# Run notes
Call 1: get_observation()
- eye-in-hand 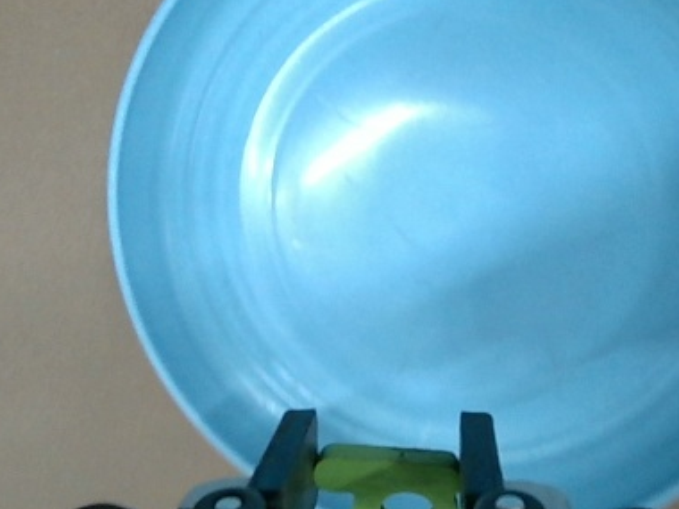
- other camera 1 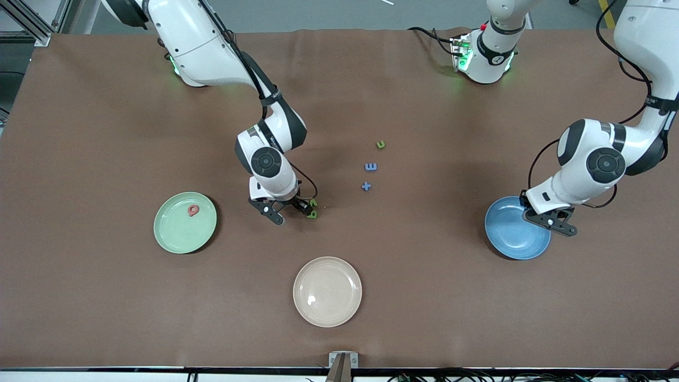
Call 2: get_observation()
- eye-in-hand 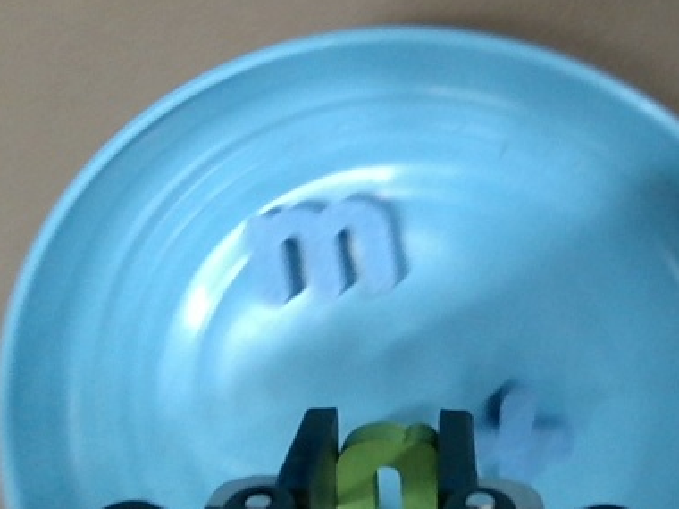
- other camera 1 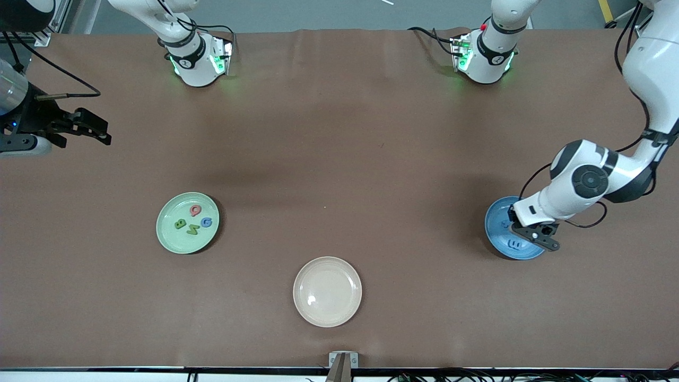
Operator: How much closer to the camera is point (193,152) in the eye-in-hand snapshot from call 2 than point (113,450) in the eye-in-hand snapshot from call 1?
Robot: 8.8 cm.
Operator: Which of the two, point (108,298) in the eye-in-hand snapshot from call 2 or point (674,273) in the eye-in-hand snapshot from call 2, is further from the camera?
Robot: Point (108,298) in the eye-in-hand snapshot from call 2.
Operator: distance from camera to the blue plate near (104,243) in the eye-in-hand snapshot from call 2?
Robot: ~18.3 cm.
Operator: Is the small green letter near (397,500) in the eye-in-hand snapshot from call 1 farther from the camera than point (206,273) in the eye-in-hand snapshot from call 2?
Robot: No.
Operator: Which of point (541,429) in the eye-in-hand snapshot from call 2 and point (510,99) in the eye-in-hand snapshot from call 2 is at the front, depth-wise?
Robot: Point (510,99) in the eye-in-hand snapshot from call 2.
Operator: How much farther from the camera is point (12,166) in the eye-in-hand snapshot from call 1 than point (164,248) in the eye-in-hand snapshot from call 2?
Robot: 5.4 cm.
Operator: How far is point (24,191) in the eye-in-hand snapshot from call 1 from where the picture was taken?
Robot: ~24.2 cm.
